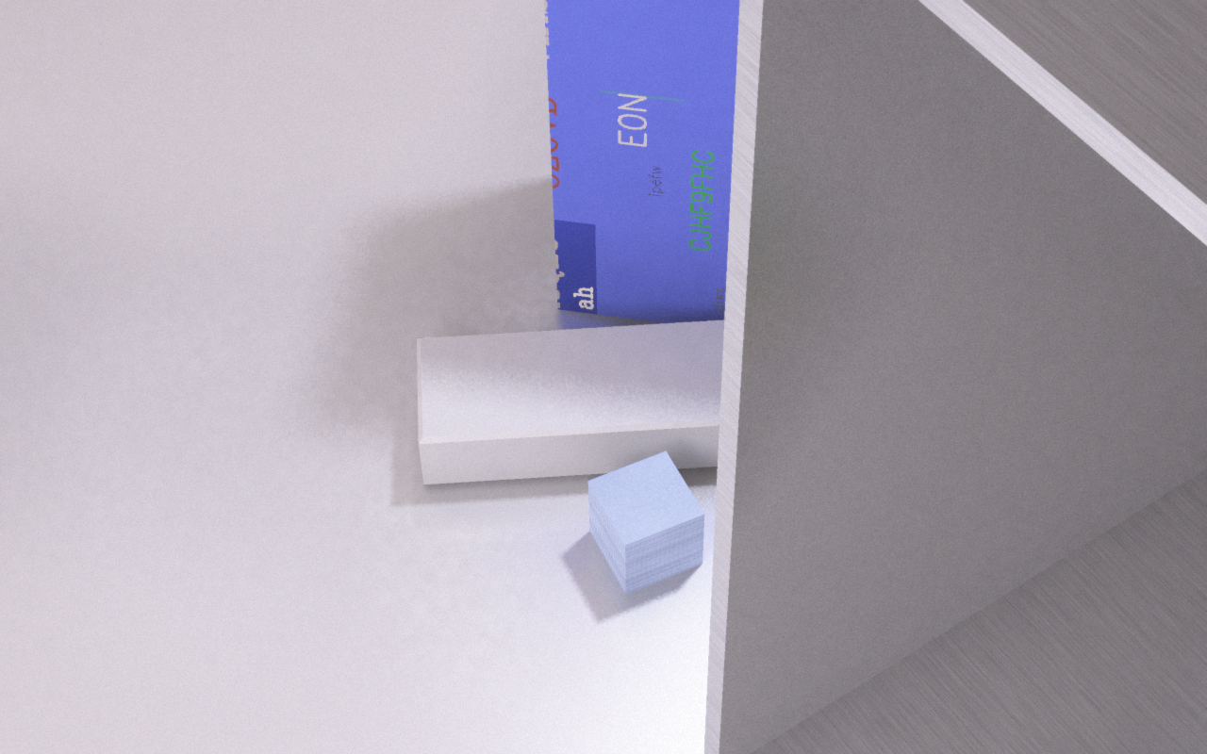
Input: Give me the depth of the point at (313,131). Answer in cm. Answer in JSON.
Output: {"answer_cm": 74.3}
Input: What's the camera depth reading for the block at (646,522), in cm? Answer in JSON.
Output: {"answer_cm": 60.7}
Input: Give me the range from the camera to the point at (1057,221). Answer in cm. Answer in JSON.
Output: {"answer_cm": 48.2}
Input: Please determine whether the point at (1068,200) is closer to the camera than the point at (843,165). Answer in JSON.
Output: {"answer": false}
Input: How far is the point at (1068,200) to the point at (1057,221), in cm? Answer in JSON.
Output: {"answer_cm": 0.6}
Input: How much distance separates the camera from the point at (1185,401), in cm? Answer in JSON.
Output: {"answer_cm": 59.5}
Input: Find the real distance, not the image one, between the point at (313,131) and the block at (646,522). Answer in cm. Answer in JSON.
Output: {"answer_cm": 21.7}
